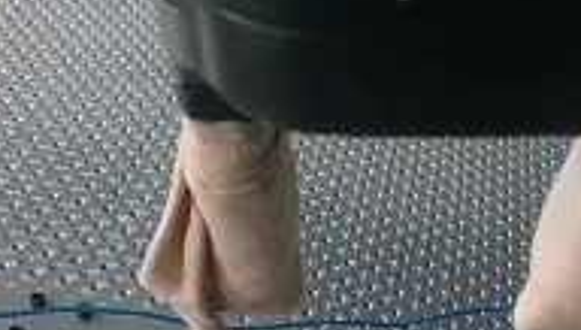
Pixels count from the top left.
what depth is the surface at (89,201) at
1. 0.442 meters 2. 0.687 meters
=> 2
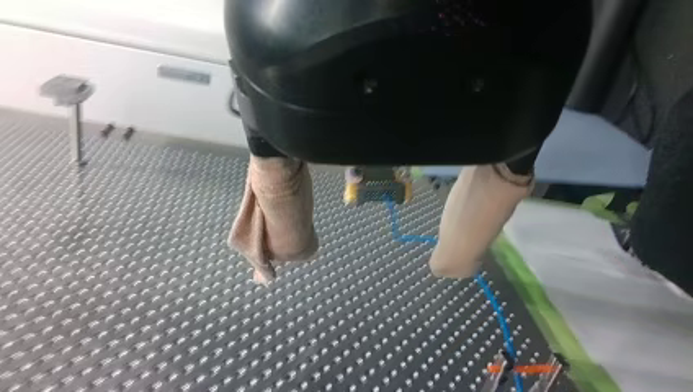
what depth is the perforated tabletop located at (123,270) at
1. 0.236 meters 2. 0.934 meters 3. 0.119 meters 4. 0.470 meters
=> 4
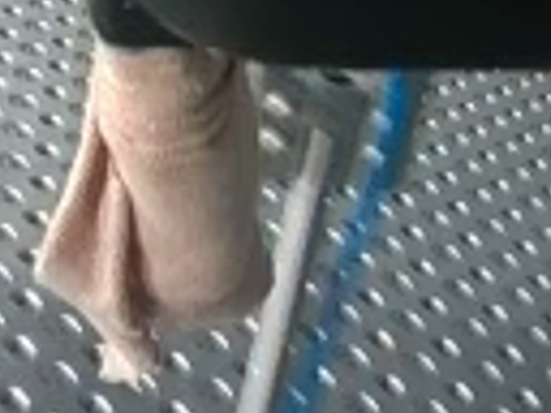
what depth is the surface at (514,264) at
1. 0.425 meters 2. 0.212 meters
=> 1
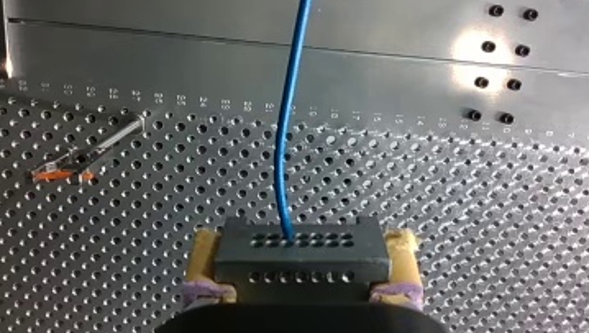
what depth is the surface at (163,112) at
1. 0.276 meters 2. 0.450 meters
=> 2
